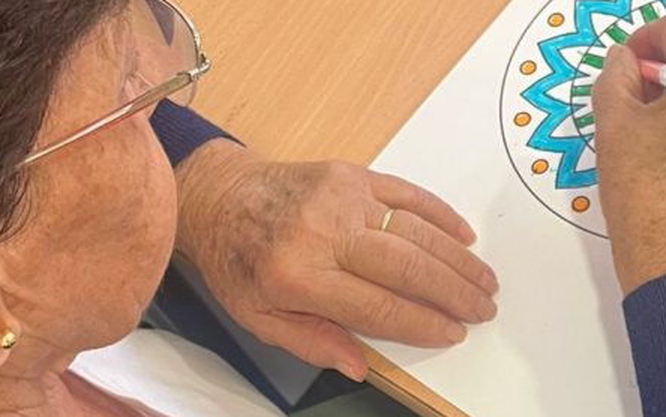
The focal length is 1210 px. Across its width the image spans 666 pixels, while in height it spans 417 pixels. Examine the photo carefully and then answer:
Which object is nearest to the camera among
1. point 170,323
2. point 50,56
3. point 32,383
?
point 50,56

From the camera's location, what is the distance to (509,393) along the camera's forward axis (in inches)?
30.3

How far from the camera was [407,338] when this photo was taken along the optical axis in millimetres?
805

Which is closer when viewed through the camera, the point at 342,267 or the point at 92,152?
the point at 92,152

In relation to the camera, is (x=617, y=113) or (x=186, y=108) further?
(x=186, y=108)

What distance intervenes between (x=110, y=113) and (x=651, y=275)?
1.15 feet

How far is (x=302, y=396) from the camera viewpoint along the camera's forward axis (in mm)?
1094

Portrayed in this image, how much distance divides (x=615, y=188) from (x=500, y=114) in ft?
0.43

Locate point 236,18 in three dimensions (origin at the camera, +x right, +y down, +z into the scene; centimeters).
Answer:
(-8, -15, 99)

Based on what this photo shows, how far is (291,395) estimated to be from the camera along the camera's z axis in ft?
3.59

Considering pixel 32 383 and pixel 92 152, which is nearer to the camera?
pixel 92 152

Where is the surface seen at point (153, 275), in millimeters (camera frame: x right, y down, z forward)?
(-96, 36, 663)

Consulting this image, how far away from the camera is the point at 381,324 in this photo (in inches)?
31.8

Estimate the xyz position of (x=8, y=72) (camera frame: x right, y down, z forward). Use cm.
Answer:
(-13, -5, 49)

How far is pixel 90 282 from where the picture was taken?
0.62 m

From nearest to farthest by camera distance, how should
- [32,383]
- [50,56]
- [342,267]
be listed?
[50,56] → [32,383] → [342,267]

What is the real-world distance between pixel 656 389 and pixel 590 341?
82mm

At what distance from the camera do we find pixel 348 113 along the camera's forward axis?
0.92 metres

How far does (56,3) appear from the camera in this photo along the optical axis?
0.50 meters

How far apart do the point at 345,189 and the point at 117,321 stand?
0.74 ft

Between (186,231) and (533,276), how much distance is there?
0.92 ft

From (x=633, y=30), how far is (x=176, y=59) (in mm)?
357

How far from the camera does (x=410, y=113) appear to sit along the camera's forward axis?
90cm
